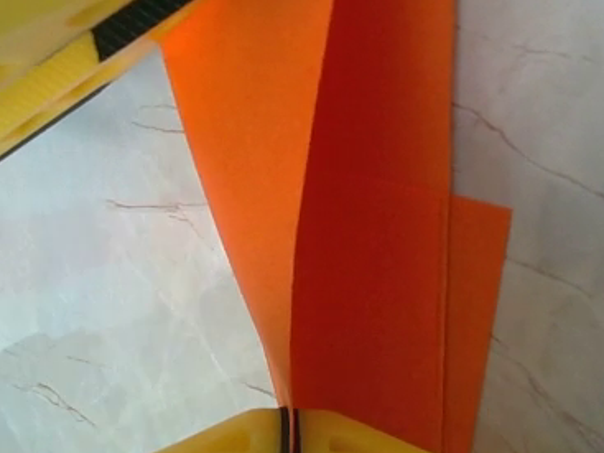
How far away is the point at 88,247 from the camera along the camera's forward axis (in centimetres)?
15.2

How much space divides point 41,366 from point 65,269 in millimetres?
40

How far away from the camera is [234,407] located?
12.3cm

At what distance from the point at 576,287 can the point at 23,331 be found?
0.163 metres

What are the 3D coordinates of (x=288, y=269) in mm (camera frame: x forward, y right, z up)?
(99, -2, -6)

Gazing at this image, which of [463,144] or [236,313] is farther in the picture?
[236,313]

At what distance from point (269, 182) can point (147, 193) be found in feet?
0.137

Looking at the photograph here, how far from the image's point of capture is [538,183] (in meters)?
0.074

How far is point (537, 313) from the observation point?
78 mm

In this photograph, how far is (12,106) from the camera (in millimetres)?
83

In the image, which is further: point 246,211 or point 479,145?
point 246,211

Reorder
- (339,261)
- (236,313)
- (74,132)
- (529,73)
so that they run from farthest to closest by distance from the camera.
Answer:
(74,132)
(236,313)
(339,261)
(529,73)

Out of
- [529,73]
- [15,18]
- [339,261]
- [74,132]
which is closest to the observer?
[15,18]

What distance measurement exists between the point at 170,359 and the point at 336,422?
60 mm

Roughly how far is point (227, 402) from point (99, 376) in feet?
0.166

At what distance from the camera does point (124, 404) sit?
0.154 metres

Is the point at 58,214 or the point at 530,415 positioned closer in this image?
the point at 530,415

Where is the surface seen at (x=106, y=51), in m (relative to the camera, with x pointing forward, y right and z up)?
(0.082, -0.025, 0.023)

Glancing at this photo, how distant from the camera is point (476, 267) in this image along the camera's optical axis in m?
0.081

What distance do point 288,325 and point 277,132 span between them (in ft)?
0.098

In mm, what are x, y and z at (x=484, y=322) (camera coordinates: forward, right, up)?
(82, 23, -12)

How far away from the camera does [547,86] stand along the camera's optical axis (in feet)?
0.234

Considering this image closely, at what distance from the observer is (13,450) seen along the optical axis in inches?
8.45
